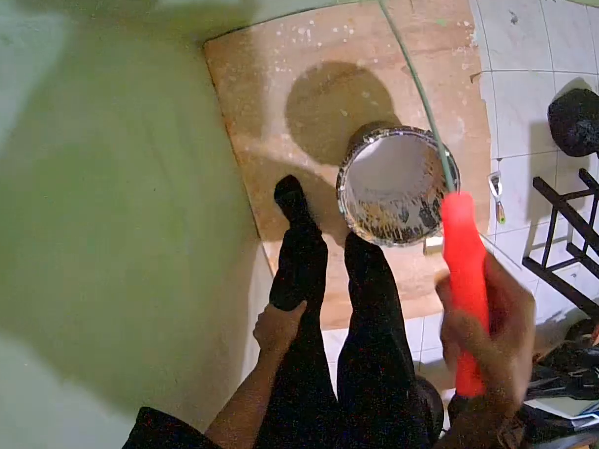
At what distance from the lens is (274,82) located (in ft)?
2.79

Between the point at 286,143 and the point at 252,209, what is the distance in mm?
271

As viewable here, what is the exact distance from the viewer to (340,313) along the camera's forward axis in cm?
119.0

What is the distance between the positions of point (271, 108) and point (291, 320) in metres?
0.64

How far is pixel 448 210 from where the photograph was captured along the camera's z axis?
0.698ft

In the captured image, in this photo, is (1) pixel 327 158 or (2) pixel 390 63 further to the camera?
(1) pixel 327 158

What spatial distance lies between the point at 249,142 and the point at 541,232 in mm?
1169

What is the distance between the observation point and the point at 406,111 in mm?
844

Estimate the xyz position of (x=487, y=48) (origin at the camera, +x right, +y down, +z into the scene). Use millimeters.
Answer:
(618, -556, 720)

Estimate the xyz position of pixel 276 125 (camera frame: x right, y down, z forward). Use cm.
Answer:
(-7.1, -31.2, 92.0)

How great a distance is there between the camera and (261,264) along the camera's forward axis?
1078 mm

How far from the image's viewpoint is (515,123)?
0.80 m

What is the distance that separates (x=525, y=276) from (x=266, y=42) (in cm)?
135.9

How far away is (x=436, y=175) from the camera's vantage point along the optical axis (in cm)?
72.8

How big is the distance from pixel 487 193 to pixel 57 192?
120.5 centimetres

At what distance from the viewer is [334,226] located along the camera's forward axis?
1041mm

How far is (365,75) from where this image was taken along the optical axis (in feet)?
2.63

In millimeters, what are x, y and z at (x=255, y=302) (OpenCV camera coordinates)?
(-143, 258, 969)

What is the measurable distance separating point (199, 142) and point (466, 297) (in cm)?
72.9
